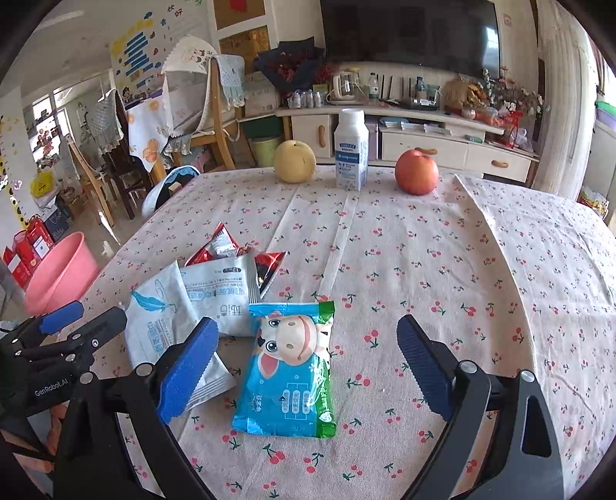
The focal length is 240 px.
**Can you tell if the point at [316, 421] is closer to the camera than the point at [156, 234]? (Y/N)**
Y

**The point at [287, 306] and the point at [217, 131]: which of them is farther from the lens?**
The point at [217, 131]

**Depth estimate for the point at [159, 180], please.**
1.245 m

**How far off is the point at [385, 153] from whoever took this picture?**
1.284 m

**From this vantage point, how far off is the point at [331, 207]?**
0.355 m

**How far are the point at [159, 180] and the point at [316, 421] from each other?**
1.589 m

